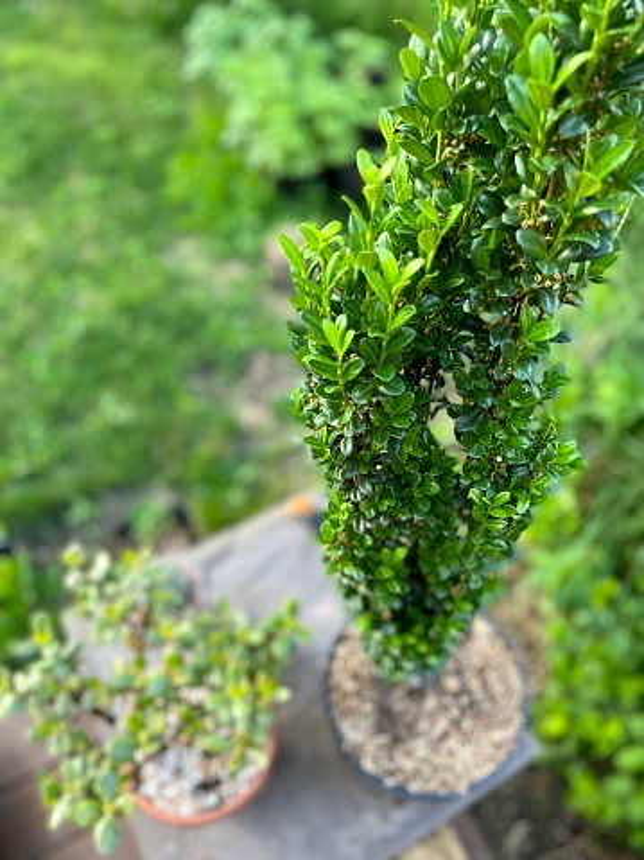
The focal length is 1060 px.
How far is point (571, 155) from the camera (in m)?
0.426
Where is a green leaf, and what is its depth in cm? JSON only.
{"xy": [522, 101], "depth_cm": 41.8}
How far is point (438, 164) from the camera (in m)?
0.455
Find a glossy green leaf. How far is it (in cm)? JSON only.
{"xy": [542, 60], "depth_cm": 41.1}
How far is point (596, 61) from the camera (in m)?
0.413
